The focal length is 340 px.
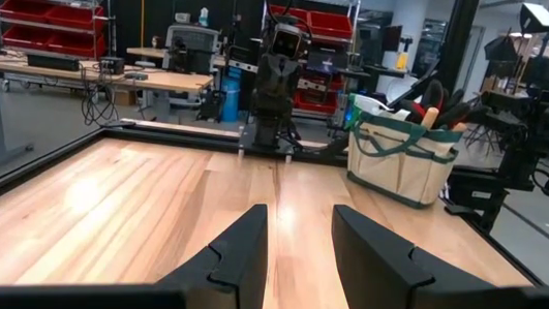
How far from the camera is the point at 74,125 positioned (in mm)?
3450

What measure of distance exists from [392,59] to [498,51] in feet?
6.310

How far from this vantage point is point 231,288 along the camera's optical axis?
0.191 feet

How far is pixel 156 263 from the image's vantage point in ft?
1.193

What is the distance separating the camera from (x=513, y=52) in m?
4.514

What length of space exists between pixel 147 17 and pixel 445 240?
497.4 cm

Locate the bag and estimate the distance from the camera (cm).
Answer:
(398, 166), 59.9 cm

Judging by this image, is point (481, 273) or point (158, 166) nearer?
point (481, 273)

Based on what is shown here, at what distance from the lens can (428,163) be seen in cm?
56.8

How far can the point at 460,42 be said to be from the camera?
0.684 m

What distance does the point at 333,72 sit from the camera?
14.441 ft

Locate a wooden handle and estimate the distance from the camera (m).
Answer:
(433, 117), 0.552 m

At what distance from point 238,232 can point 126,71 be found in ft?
8.145

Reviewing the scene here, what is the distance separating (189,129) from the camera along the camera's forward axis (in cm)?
89.0

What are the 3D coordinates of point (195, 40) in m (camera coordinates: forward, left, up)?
(2.787, 0.651, 0.940)

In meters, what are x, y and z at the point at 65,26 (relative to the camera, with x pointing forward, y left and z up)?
(4.307, 2.698, 1.654)

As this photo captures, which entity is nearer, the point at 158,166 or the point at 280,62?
the point at 280,62

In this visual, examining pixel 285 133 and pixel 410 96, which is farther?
pixel 285 133

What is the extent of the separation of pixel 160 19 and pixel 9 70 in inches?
119.67
